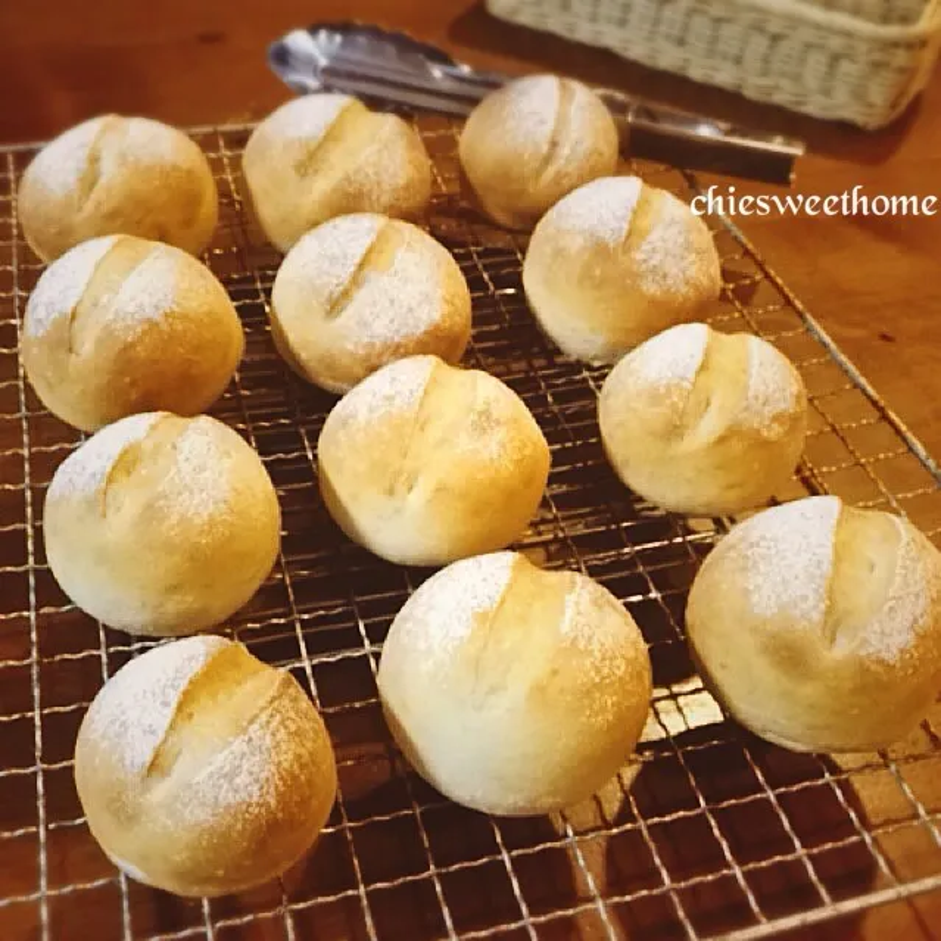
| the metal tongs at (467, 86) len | 223 millimeters |
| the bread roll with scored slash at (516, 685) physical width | 70 millimeters |
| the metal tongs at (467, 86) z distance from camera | 674 millimeters |
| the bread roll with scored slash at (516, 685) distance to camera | 413 millimeters |
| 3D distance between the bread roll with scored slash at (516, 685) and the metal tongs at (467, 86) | 339 millimeters |
